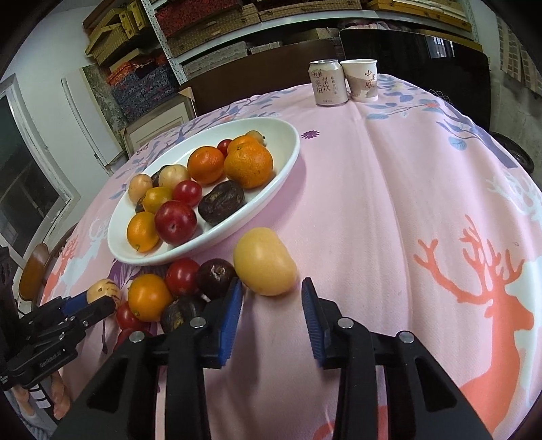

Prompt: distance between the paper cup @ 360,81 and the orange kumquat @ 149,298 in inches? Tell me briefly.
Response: Around 17.0 in, point to point.

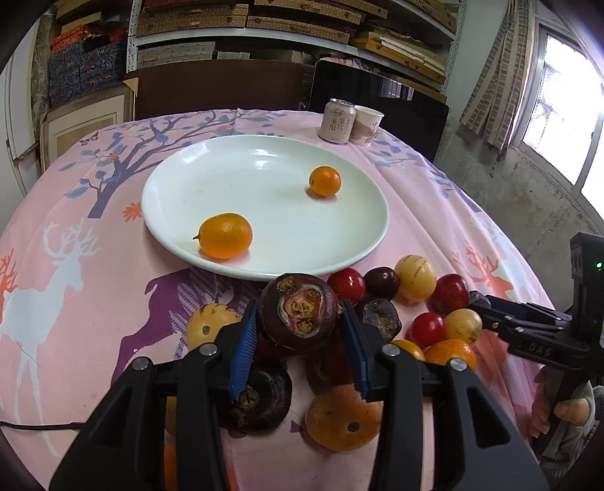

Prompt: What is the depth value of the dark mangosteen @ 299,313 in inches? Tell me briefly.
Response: Depth: 4.0 in.

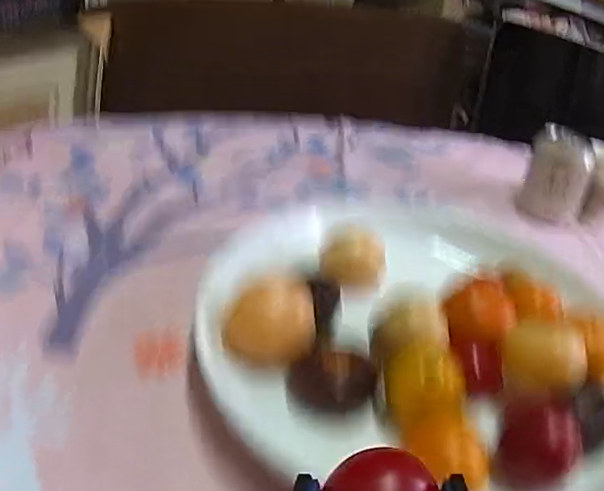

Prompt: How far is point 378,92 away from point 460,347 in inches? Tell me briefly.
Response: Estimated: 39.9 in.

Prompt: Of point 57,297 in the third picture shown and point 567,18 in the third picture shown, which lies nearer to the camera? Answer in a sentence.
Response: That's point 57,297 in the third picture shown.

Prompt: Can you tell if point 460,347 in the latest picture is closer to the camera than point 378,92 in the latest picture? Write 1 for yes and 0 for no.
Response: 1

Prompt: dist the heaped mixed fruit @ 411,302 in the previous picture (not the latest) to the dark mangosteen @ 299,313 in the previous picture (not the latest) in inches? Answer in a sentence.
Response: It's about 5.5 in.

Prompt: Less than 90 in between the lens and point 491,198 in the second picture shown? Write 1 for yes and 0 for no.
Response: 1

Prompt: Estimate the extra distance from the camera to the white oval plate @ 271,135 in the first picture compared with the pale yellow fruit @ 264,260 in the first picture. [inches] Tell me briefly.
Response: Around 5.2 in, I think.

